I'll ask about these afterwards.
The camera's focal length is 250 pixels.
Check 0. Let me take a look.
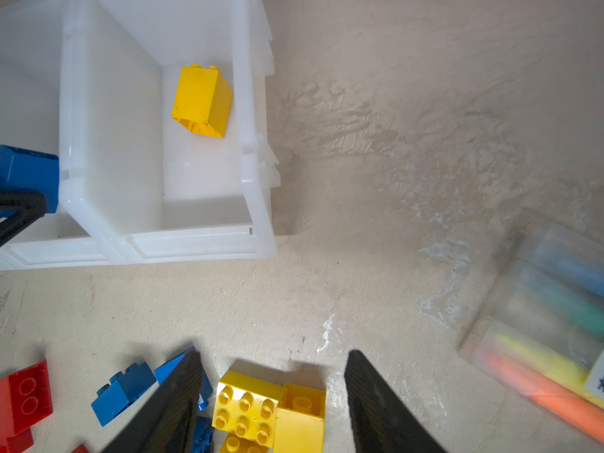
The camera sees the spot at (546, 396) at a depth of 0.169 metres.
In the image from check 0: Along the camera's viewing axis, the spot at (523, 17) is 0.197 metres out.
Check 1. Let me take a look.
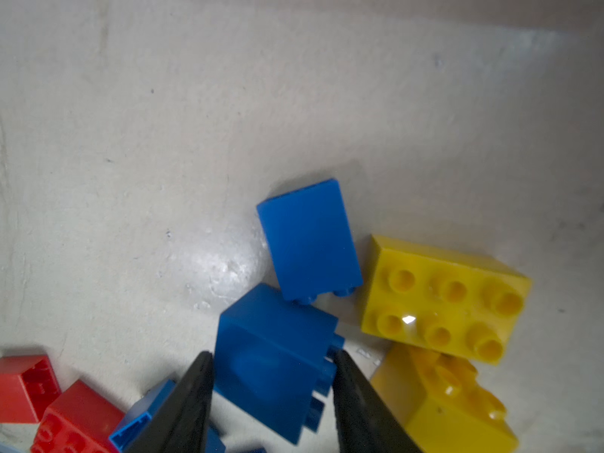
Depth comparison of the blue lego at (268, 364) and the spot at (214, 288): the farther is the spot at (214, 288).
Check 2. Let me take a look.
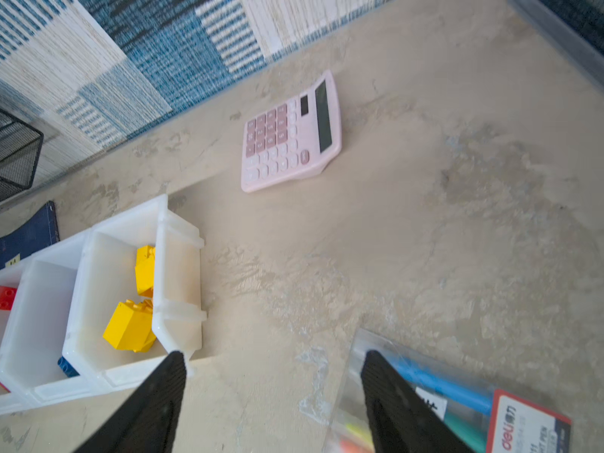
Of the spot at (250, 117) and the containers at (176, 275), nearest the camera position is the containers at (176, 275).
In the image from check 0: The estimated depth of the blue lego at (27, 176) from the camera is 0.149 metres.
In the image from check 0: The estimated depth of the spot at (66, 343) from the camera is 0.229 metres.
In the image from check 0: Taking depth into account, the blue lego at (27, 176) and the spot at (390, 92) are 0.263 metres apart.
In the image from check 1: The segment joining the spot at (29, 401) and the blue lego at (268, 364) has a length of 0.159 metres.
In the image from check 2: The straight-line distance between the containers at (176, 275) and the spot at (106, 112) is 0.413 metres.
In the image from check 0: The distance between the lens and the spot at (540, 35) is 0.195 metres.
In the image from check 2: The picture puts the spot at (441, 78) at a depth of 0.320 metres.
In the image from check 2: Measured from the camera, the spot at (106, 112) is 0.464 metres away.
